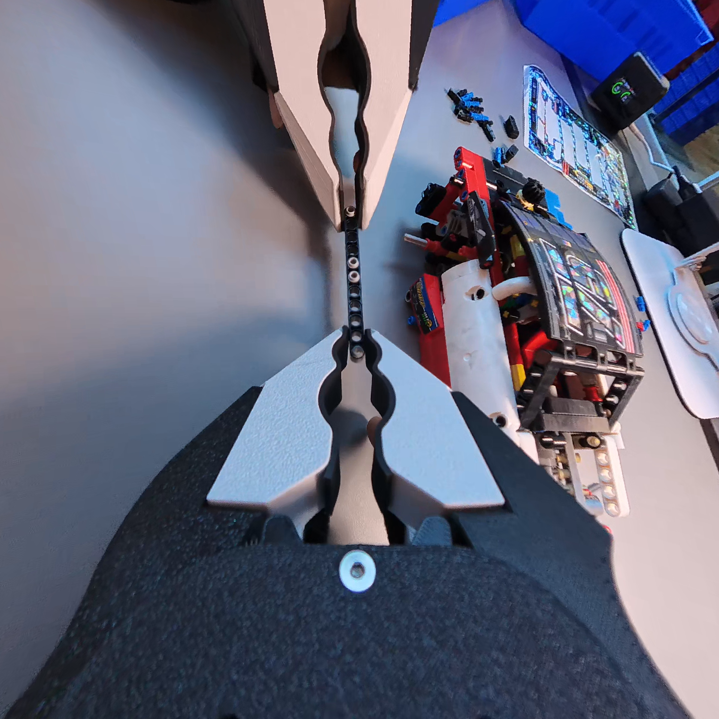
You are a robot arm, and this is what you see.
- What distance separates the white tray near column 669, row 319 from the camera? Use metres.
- Close to 0.338 m.
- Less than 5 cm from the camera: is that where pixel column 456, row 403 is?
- nope
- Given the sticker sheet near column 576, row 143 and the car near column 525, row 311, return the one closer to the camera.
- The car is closer to the camera.
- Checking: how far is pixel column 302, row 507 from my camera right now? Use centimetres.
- Depth: 6.9 cm.
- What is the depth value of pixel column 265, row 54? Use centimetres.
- Maybe 12.8 cm.
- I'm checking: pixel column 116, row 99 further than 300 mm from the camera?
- nope
